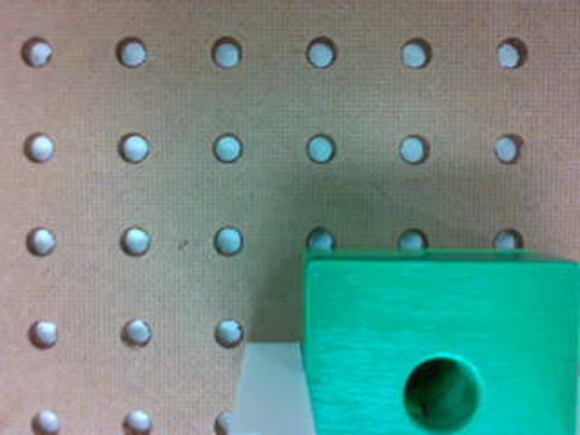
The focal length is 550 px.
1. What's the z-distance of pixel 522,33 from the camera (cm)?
14.8 centimeters
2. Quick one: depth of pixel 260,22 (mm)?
148 millimeters
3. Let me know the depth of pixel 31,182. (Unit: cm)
15.1 centimeters
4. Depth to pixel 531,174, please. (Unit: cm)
15.0 centimeters
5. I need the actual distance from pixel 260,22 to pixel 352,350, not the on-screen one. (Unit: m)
0.088 meters
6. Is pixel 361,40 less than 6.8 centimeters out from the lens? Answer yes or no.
No
